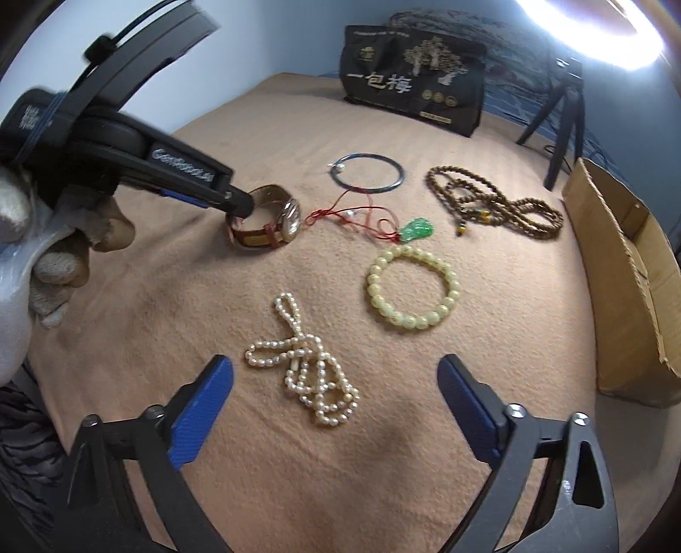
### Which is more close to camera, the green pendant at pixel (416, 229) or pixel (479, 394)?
pixel (479, 394)

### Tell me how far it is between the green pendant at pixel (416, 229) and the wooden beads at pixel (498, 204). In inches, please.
3.8 inches

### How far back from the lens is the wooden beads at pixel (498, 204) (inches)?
7.8 inches

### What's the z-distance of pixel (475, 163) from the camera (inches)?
9.8 inches

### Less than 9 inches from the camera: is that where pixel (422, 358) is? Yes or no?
yes

